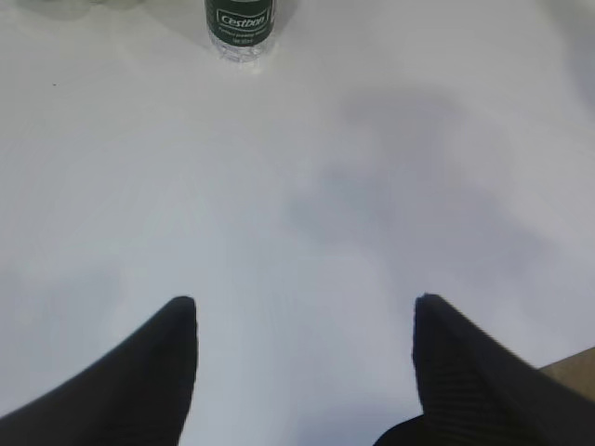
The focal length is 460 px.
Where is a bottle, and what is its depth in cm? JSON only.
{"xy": [240, 23], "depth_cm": 37.1}
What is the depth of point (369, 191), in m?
0.396
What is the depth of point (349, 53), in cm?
43.8
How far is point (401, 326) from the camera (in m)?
0.363
